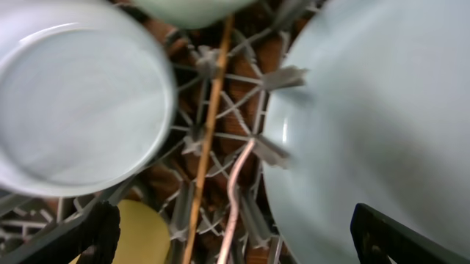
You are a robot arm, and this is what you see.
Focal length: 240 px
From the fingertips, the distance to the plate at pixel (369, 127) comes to 10.6 centimetres.
